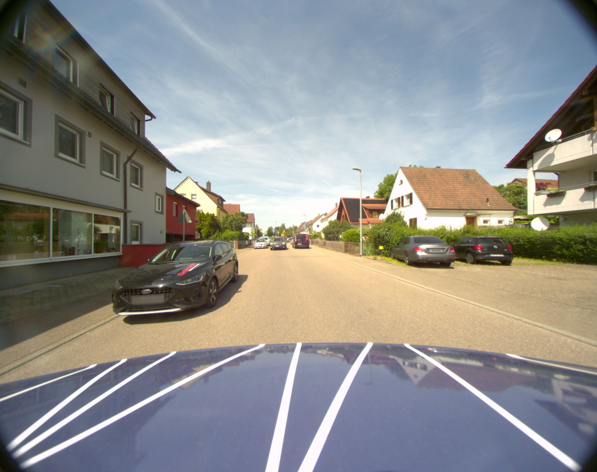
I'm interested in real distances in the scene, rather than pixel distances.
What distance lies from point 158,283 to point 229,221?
28.9 meters

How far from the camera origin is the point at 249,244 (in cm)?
3686

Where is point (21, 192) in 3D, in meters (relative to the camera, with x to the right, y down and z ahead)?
(-8.24, -1.36, 6.21)

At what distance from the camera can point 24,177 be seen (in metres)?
6.31

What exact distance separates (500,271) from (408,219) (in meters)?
14.0

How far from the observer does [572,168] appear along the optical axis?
1233 centimetres

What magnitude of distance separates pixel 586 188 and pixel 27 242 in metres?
28.8

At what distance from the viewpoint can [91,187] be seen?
28.4ft

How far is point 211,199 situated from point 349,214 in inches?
950

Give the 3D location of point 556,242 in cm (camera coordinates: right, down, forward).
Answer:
(1352, 20, 1102)

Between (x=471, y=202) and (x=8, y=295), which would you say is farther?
(x=471, y=202)

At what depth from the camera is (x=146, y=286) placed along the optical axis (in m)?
3.88

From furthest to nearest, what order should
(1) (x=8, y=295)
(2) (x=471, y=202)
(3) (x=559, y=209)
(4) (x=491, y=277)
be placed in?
(2) (x=471, y=202) > (3) (x=559, y=209) > (4) (x=491, y=277) > (1) (x=8, y=295)

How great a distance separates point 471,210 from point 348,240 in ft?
39.0

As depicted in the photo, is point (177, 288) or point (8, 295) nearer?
point (177, 288)

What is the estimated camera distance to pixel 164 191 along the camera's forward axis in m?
14.7

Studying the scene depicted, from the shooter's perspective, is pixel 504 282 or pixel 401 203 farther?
pixel 401 203

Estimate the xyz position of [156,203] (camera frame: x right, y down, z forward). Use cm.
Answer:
(-974, -234, 1430)

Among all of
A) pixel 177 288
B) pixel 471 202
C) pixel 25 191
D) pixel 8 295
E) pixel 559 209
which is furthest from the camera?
pixel 471 202

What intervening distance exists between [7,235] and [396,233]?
60.9 feet

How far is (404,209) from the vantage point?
23.2 meters

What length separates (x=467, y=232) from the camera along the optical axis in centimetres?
1473

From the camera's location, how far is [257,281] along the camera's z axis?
803cm
